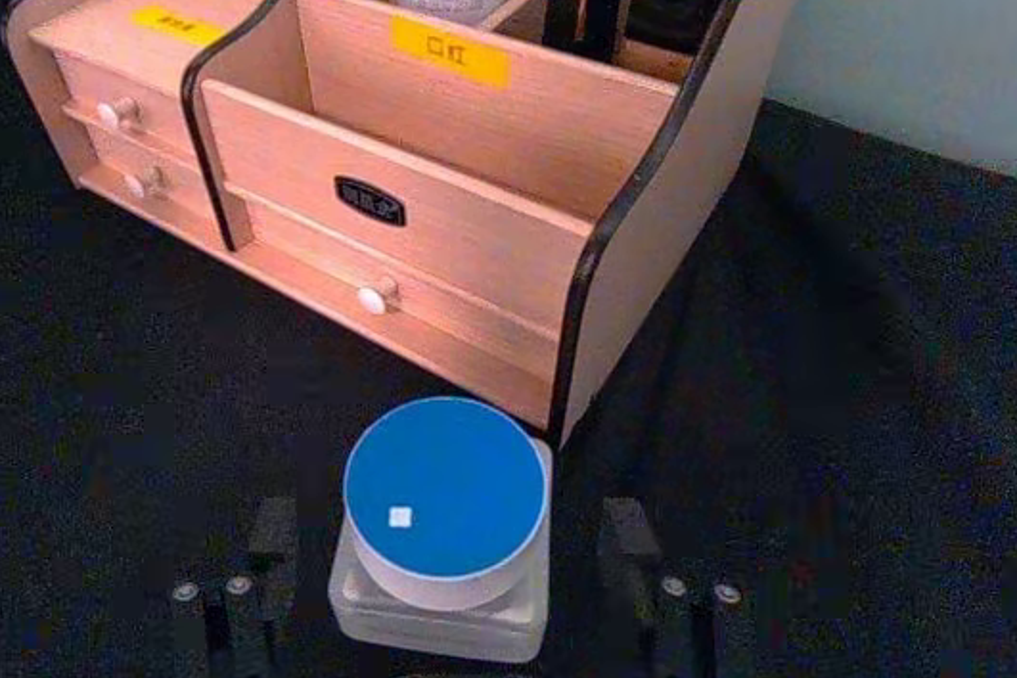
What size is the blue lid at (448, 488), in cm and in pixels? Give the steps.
Real size ≈ 5.2 cm
Opposite edges: (345, 488), (544, 488)
Size in pixels = 544 - 345 = 199 px
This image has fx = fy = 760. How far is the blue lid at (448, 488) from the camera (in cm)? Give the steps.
Depth = focal length * real size / size in pixels = 760 * 5.2 / 199 = 19.9 cm
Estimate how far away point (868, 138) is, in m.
0.369
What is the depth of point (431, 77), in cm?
28.4
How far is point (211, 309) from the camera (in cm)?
32.1
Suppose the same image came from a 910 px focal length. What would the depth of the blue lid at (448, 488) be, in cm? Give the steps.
Depth = focal length * real size / size in pixels = 910 * 5.2 / 199 = 23.8 cm
